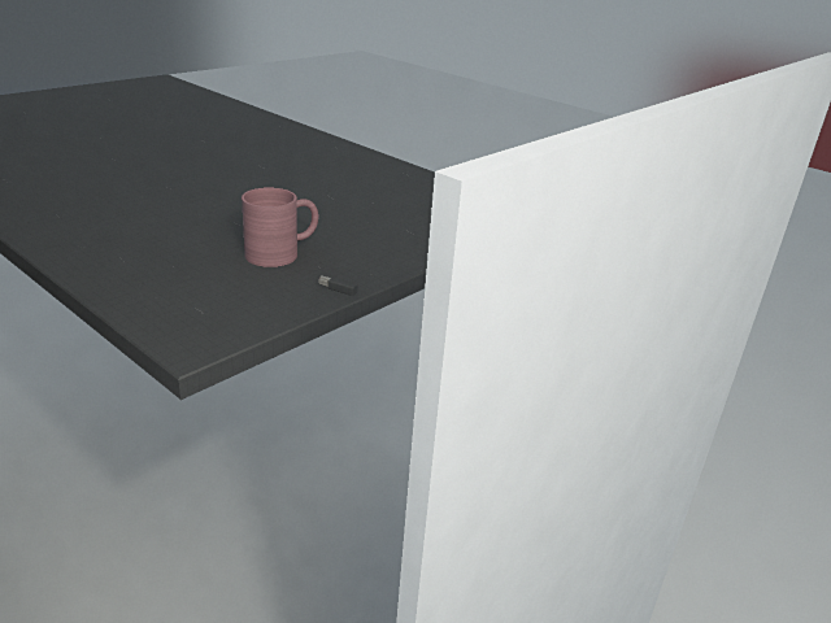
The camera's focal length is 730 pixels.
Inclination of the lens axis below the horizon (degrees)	30
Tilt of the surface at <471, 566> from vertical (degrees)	0
